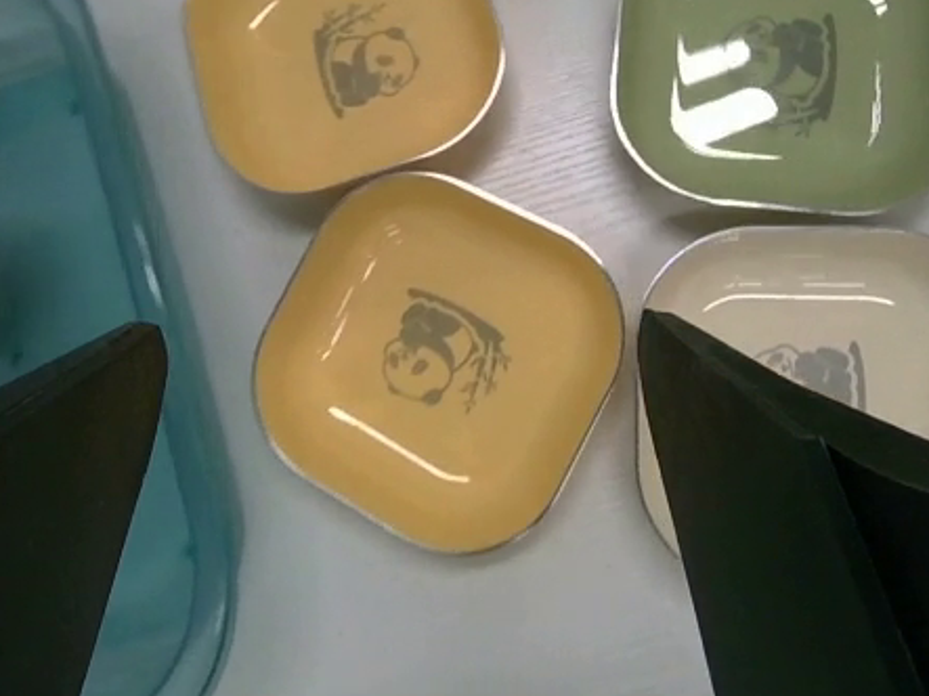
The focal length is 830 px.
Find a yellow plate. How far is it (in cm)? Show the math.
Position in the image: (437, 361)
Edge pixels: (361, 513), (514, 207)
Apparent size = sqrt((514 - 361)**2 + (513 - 207)**2) = 342 px
Physical size ~ 14.3 cm
Depth = focal length * physical size / apparent size = 830 * 14.3 / 342 = 34.7 cm
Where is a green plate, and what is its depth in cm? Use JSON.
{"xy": [795, 72], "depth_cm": 37.2}
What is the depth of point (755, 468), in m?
0.10
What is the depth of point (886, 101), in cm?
36.0
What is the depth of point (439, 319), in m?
0.38
